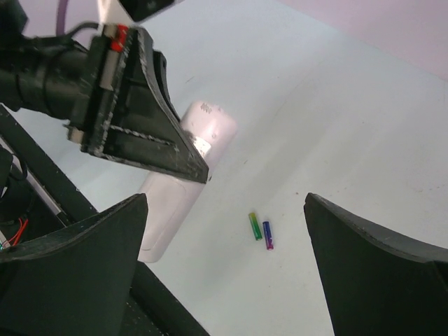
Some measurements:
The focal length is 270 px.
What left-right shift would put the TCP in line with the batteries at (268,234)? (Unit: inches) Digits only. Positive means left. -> -2.5
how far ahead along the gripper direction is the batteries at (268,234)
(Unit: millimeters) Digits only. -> 105
